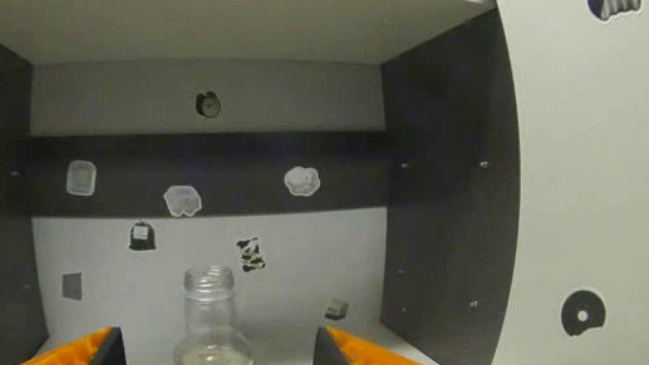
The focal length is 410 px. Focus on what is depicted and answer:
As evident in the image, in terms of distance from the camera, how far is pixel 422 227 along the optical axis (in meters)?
0.485

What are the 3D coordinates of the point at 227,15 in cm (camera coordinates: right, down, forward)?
(-8.4, -17.7, 33.7)

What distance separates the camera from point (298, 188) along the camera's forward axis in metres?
0.527

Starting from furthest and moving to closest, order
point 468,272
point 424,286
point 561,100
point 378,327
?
1. point 378,327
2. point 424,286
3. point 468,272
4. point 561,100

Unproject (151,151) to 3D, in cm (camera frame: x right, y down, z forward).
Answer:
(-20.9, -4.3, 45.3)

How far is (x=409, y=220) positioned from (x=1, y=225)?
1.588 feet

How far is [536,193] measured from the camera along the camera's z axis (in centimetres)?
30.1

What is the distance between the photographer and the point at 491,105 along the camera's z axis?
355 millimetres

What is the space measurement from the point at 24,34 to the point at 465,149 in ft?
1.547

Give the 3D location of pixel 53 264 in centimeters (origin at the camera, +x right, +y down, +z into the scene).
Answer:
(-33.5, 12.7, 41.5)

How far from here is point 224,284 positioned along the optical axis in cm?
26.2

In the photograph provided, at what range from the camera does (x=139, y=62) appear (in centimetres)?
44.1

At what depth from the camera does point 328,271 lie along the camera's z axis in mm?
552

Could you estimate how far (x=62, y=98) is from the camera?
40.7 centimetres

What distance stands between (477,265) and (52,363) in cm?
37.4

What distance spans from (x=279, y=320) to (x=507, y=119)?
0.410 m

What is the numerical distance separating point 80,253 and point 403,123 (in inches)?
18.06

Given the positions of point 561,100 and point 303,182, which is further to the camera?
point 303,182

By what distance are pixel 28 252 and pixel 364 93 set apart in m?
0.510

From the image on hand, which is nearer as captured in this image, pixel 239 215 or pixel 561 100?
pixel 561 100

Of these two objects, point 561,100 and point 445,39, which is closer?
point 561,100

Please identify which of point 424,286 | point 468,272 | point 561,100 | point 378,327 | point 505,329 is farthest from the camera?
point 378,327

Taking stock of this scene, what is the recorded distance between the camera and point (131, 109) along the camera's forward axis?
44.2 cm
